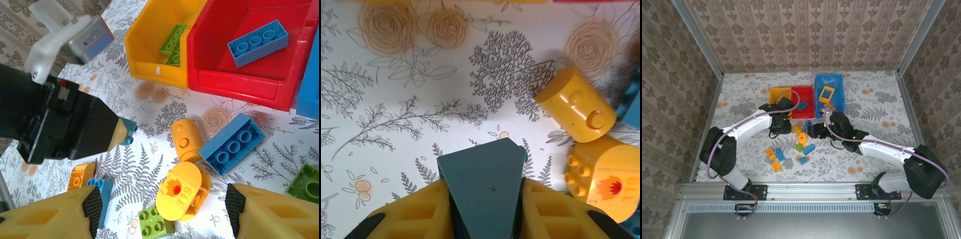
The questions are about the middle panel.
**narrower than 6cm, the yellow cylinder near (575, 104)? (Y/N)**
Y.

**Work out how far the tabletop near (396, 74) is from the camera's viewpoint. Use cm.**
Approx. 14.2cm.

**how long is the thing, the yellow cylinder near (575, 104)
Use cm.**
Approx. 5.2cm.

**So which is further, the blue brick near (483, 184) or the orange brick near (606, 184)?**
The orange brick.

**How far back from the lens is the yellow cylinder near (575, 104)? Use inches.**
Approx. 4.8in.

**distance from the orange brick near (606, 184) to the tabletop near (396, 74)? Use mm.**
Approx. 169mm.

